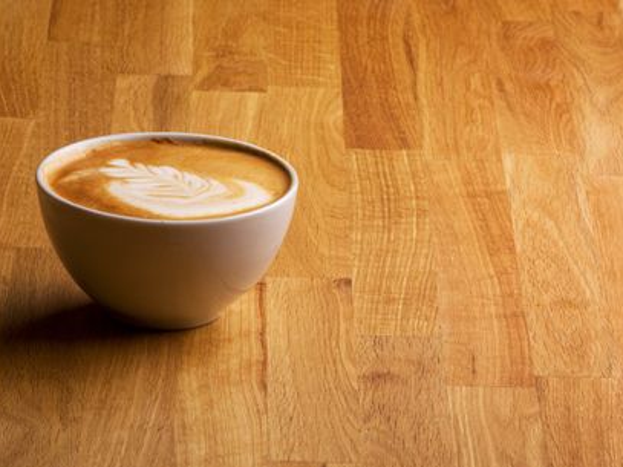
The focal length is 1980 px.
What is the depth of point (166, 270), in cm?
86.4
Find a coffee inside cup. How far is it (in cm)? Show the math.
Location: (169, 178)
Edges: (43, 172), (288, 181)
Apparent size = sqrt((288 - 43)^2 + (181 - 172)^2) = 245 px
Actual size ≈ 10.9 cm
Depth = focal length * actual size / apparent size = 1980 * 10.9 / 245 = 88.1 cm
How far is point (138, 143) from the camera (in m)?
0.908
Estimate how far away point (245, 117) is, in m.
1.094
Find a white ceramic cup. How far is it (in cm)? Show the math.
Location: (164, 248)
Edges: (51, 239), (274, 254)
Apparent size = sqrt((274 - 51)^2 + (254 - 239)^2) = 224 px
Actual size ≈ 9.8 cm
Depth = focal length * actual size / apparent size = 1980 * 9.8 / 224 = 86.6 cm
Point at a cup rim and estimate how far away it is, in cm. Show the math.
Location: (176, 137)
Edges: (35, 170), (296, 179)
Apparent size = sqrt((296 - 35)^2 + (179 - 170)^2) = 261 px
Actual size ≈ 11.6 cm
Depth = focal length * actual size / apparent size = 1980 * 11.6 / 261 = 88.0 cm
